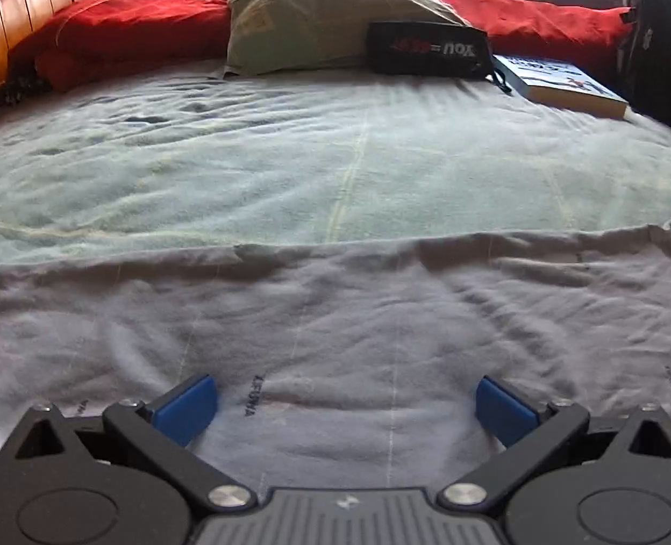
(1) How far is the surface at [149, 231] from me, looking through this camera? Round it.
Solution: ~23cm
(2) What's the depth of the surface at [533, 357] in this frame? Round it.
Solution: ~15cm
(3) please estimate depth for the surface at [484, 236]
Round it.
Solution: ~21cm
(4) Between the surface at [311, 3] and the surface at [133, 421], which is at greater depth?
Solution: the surface at [311, 3]
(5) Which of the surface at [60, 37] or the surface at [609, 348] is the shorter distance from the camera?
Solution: the surface at [609, 348]
